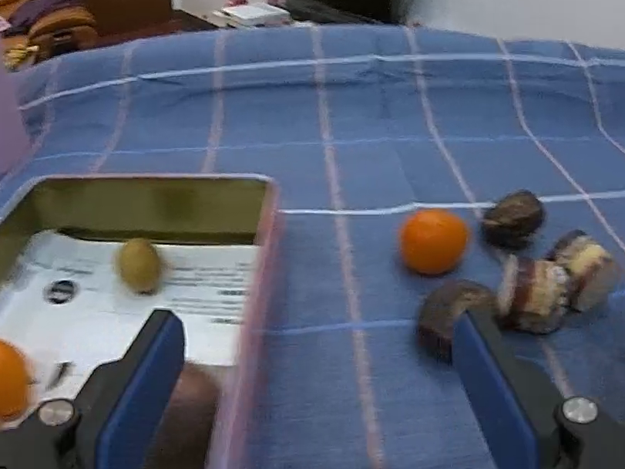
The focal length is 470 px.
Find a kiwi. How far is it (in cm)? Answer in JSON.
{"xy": [139, 264], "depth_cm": 22.1}
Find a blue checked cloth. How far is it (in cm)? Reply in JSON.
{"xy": [408, 108], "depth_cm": 39.1}
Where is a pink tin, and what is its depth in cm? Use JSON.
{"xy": [257, 308], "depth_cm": 17.4}
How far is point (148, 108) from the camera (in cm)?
39.7
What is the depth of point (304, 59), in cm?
40.4
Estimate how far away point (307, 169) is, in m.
0.330
